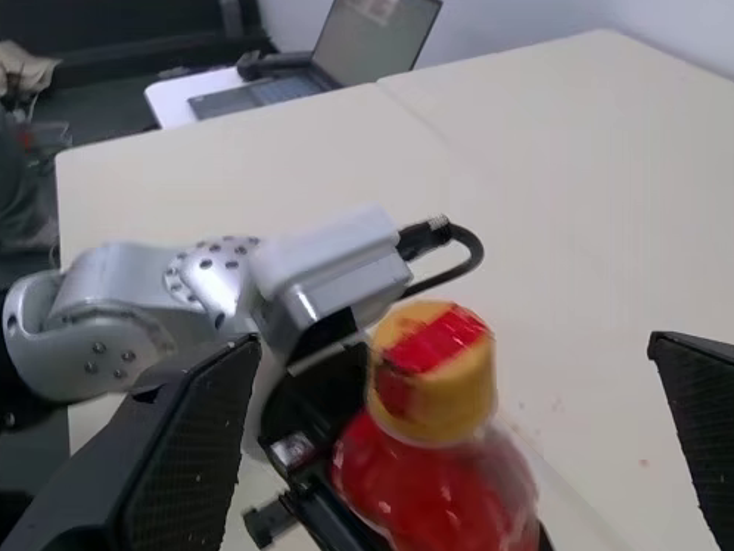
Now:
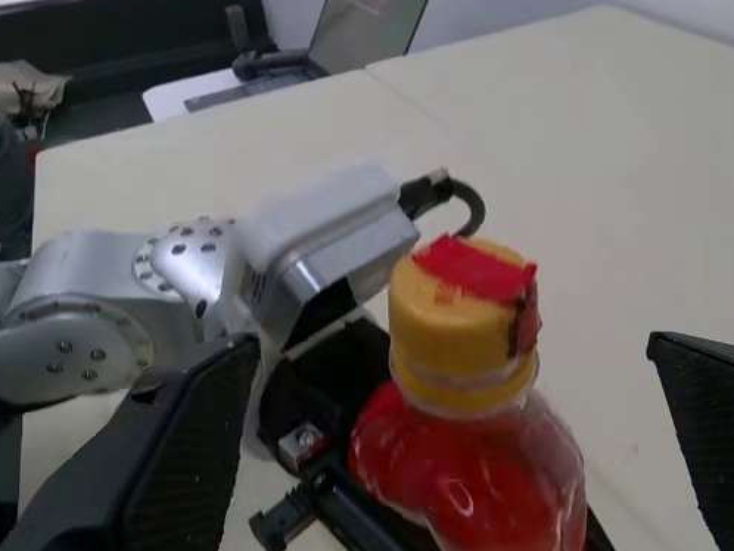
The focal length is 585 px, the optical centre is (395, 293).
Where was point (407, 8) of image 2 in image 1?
[415, 21]
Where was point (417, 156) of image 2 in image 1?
[427, 175]
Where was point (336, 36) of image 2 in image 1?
[339, 41]
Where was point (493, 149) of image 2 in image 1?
[498, 171]
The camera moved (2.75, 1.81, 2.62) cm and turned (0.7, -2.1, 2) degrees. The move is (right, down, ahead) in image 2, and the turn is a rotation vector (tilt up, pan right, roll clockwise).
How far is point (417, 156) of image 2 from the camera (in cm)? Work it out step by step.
Same point in image 1: (427, 175)
Lens distortion: small
Corrected for the turn = (427, 175) rotated by (-0.7, 2.1, -2) degrees = (444, 181)
Disparity in x = 444 − 417 = 27 px
Pixels from centre = 444 − 395 = 49 px
Depth = (focal length × move right − pixels from centre × move ahead) / disparity = (585 × 2.75 − 49 × 2.62) / 27 = (1608.75 − 128.38) / 27 = 1480.37 / 27 = 54.8 cm
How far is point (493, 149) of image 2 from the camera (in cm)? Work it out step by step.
Same point in image 1: (498, 171)
Lens distortion: small
Corrected for the turn = (498, 171) rotated by (-0.7, 2.1, -2) degrees = (516, 174)
Disparity in y = 174 − 149 = 25 px
Pixels from centre = 174 − 293 = -119 px
Depth = (focal length × move down − pixels from centre × move ahead) / disparity = (585 × 1.81 − (-119) × 2.62) / 25 = (1058.85 − (-311.78)) / 25 = 1370.63 / 25 = 54.8 cm
